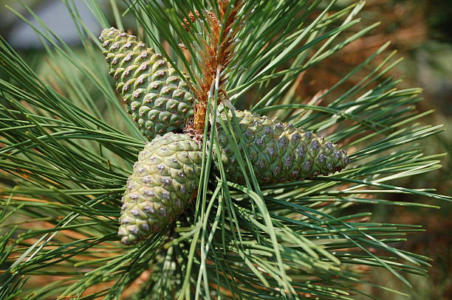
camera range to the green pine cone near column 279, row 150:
51 cm
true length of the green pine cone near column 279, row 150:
10 cm
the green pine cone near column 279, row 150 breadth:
5 cm
